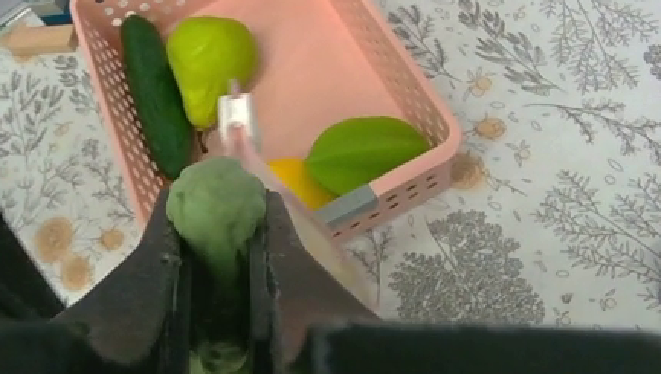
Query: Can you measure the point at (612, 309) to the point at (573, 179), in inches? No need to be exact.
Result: The distance from the point at (612, 309) to the point at (573, 179) is 3 inches.
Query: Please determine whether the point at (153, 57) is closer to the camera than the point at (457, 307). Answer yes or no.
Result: no
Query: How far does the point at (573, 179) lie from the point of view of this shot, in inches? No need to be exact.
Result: The z-distance from the camera to the point at (573, 179) is 19 inches.
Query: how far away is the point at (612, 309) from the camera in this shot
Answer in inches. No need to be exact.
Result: The point at (612, 309) has a depth from the camera of 17 inches.
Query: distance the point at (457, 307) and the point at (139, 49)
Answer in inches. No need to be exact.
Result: The point at (139, 49) lies at a distance from the point at (457, 307) of about 13 inches.
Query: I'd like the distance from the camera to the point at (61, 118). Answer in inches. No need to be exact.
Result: The scene depth at the point at (61, 118) is 23 inches.
